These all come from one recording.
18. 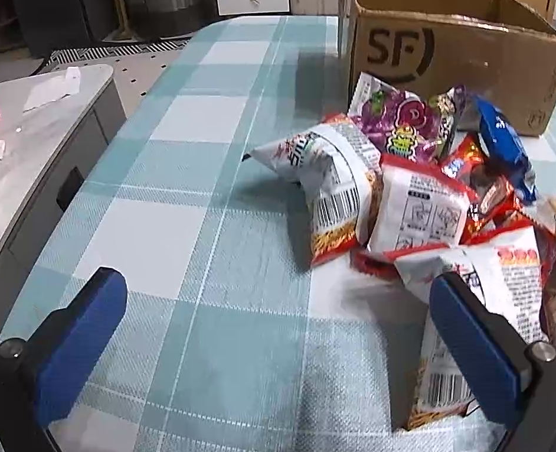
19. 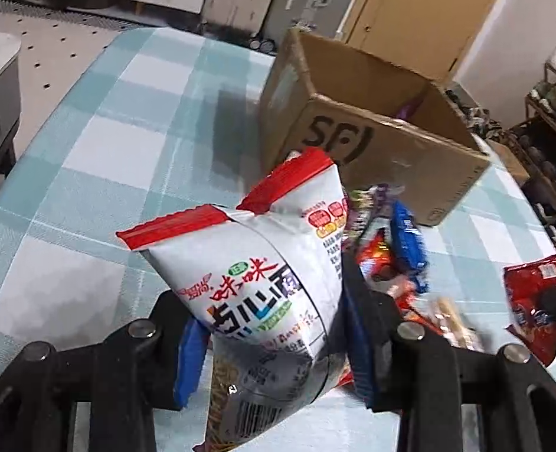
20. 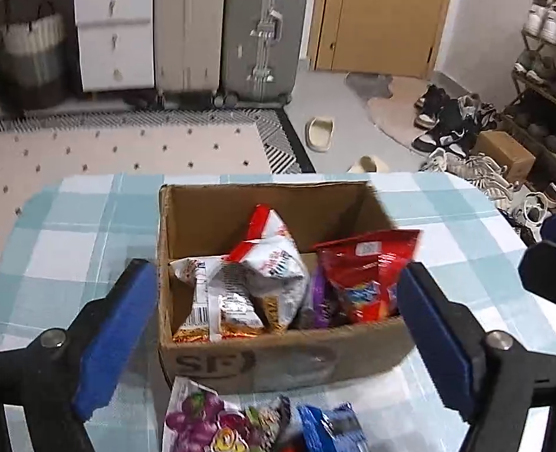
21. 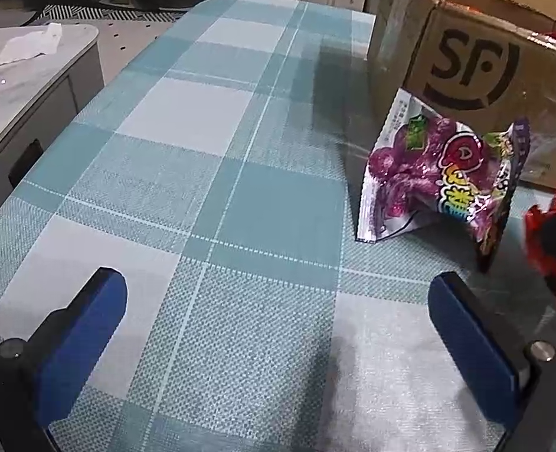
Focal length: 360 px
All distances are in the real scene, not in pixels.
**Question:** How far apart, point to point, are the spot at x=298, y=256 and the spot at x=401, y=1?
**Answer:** 18.8 centimetres

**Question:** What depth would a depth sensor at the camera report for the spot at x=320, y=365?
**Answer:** 15.9 centimetres

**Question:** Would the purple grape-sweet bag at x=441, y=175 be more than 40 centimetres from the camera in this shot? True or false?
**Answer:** false

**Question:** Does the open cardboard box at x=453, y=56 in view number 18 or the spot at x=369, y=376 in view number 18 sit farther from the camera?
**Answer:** the open cardboard box at x=453, y=56 in view number 18

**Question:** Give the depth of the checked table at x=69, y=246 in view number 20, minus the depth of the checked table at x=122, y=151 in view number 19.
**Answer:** 8.0 centimetres

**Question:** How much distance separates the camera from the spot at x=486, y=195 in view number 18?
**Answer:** 24.3 centimetres

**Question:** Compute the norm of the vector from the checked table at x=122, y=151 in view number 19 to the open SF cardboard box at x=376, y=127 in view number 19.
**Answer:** 25.5 centimetres

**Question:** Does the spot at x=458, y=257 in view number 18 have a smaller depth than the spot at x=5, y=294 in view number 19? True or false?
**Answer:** true

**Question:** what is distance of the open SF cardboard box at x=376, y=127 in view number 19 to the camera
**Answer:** 32.3 centimetres

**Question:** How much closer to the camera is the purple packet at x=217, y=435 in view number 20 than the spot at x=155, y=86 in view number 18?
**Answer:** 17.5 centimetres

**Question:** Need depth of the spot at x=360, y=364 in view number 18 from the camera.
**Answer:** 20.6 centimetres

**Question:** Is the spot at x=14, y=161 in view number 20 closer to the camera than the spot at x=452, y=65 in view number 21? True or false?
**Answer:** false

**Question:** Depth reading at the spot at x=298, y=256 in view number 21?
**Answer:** 19.7 centimetres

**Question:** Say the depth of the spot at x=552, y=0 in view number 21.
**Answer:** 181.2 centimetres

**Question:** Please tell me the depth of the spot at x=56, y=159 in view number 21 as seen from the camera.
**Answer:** 21.7 centimetres

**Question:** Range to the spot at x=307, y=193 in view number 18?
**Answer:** 26.6 centimetres

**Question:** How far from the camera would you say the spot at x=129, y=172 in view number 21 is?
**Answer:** 21.9 centimetres

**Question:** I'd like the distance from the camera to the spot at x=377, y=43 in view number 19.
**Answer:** 268.4 centimetres

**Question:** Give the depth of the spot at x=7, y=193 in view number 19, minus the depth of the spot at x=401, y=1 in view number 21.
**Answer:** 4.8 centimetres

